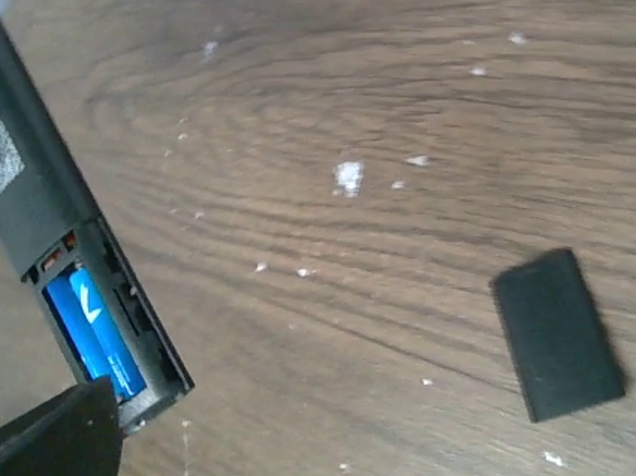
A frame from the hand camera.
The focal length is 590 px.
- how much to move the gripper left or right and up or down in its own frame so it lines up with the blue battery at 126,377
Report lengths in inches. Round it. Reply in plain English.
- Go 3 inches to the left and 2 inches down.
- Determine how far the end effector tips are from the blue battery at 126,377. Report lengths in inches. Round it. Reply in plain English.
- Around 5 inches to the blue battery at 126,377.
